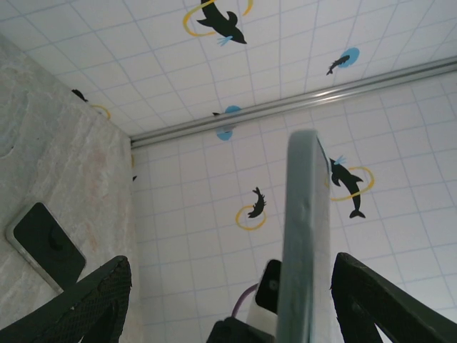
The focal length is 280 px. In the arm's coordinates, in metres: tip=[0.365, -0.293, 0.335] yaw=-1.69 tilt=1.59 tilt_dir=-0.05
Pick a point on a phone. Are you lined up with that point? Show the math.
Phone: at (36, 234)
Spot straight below the gripper: (231, 269)
Offset right in the image ≈ 0.097 m (as if seen from straight overhead; perspective puts the point's pixel left of the landing spot)
Offset up in the image ≈ 0.253 m
Image right, in the arm's axes = (cos(yaw), sin(yaw)) = (cos(-1.69), sin(-1.69)) = (-0.119, -0.993)
Image up, in the arm's axes = (-sin(yaw), cos(yaw)) = (0.993, -0.119)
Move = offset right × image right + offset up × image up = 0.097 × (-0.119, -0.993) + 0.253 × (0.993, -0.119) = (0.240, -0.126) m
New position = tip + move = (0.365, -0.293) + (0.240, -0.126) = (0.605, -0.419) m
Length of the move = √(0.240² + (-0.126)²) = 0.271 m
Lined up (within 0.02 m)? 0.271 ≥ 0.02, so no
